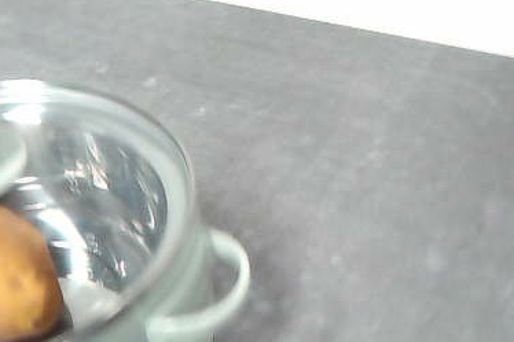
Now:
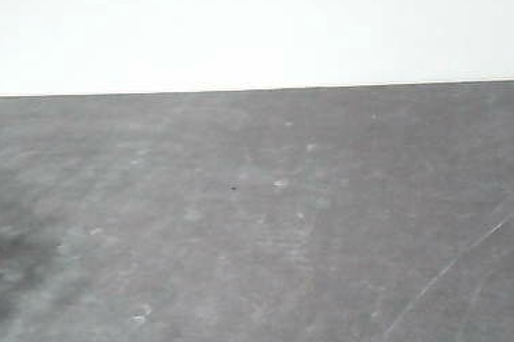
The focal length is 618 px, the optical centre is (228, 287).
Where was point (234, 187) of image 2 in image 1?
[480, 226]
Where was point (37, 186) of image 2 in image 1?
[273, 171]
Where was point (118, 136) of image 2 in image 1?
[353, 107]
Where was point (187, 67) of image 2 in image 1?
[436, 16]
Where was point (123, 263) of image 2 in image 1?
[366, 316]
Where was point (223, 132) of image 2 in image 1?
[468, 126]
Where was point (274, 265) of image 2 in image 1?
out of view
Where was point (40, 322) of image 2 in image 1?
out of view
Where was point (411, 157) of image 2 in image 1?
out of view
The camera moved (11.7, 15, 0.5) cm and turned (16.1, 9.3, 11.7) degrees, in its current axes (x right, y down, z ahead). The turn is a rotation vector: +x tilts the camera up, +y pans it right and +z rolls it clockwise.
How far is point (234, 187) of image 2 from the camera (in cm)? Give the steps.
Match in image 1: (480, 226)
Lens distortion: small
Without the rotation = (480, 226) rotated by (-16.1, -9.3, -11.7) degrees = (371, 361)
Shift in y = 361 - 187 = 174 px
Pixels from centre = 361 - 287 = 74 px
Depth = (focal length · move down - pixels from centre · move ahead) / shift = (618 · 15 - 74 · 0.5) / 174 = (9270 - 37) / 174 = 9233 / 174 = 53.1 cm
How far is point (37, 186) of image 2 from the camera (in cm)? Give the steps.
Match in image 1: (273, 171)
Lens distortion: small
Without the rotation = (273, 171) rotated by (-16.1, -9.3, -11.7) degrees = (166, 349)
Shift in y = 349 - 186 = 163 px
Pixels from centre = 349 - 287 = 62 px
Depth = (focal length · move down - pixels from centre · move ahead) / shift = (618 · 15 - 62 · 0.5) / 163 = (9270 - 31) / 163 = 9239 / 163 = 56.7 cm
